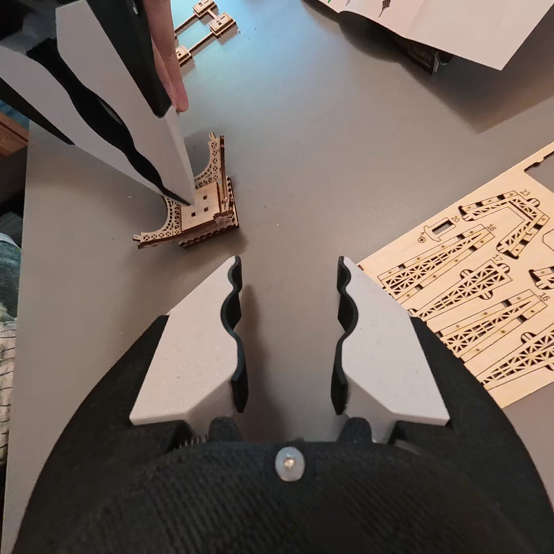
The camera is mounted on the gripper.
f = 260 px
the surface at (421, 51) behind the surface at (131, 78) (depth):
6.1 centimetres
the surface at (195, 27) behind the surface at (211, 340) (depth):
23.6 centimetres
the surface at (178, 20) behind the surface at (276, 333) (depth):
18.1 centimetres
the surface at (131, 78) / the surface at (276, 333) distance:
14.1 centimetres
